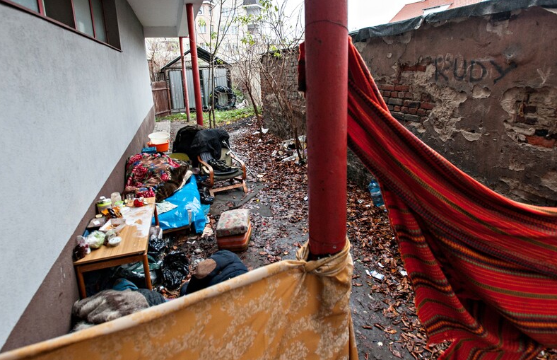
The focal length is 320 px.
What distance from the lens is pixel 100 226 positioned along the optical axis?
3256 mm

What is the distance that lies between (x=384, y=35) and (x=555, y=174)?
297cm

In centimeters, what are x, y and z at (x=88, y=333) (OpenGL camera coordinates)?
(-61, -49, -102)

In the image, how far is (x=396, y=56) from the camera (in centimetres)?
470

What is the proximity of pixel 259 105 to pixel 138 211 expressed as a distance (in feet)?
38.8

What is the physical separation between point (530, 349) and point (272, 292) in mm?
1252

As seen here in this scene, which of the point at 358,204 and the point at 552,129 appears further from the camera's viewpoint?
the point at 358,204

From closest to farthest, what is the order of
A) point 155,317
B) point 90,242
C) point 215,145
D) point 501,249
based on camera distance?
point 155,317
point 501,249
point 90,242
point 215,145

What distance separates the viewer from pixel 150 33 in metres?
11.8

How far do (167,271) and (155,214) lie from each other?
3.37 ft

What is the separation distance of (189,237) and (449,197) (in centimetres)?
391

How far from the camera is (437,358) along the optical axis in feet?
8.63

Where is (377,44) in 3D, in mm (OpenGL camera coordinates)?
(1574, 2156, -5067)

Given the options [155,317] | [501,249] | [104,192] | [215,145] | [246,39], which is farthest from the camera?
[246,39]

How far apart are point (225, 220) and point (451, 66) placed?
137 inches

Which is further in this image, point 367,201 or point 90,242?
point 367,201

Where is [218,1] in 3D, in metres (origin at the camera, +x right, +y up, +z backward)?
(-1.79, 5.35, -9.50)

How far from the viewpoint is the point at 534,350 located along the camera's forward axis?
4.88 ft

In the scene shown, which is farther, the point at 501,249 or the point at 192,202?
the point at 192,202

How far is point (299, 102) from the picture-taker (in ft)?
28.0

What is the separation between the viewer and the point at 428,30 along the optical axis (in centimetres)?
408

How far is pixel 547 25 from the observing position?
2796mm

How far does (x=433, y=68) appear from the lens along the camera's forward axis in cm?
412
